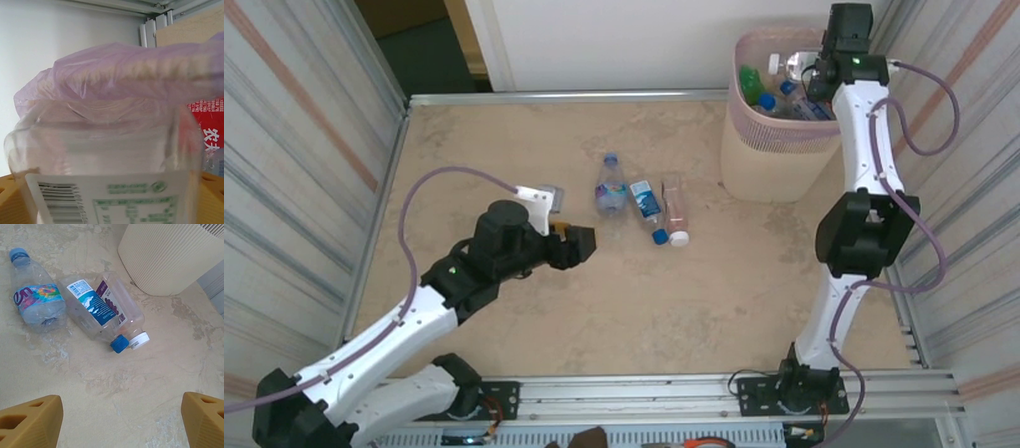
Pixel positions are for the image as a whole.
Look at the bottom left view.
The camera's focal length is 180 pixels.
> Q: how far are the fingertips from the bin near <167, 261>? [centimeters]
37.5 cm
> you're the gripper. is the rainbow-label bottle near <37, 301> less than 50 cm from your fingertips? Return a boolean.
True
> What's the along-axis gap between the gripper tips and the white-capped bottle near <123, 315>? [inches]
9.6 in
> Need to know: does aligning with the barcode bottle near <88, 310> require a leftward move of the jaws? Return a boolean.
True
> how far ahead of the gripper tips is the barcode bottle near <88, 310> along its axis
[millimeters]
221 mm
